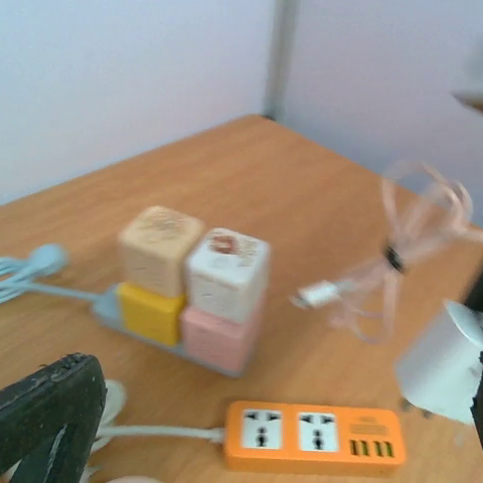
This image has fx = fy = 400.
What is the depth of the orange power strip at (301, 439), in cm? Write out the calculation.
True span ≈ 15.5 cm
Opposite edges: (227, 435), (403, 445)
Apparent span = √((403 - 227)² + (445 - 435)²) = 176 px
Distance from the camera = focal length × true span / apparent span = 400 × 15.5 / 176 = 35.2 cm
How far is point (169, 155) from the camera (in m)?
0.703
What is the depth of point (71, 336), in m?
0.412
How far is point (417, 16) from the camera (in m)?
0.640
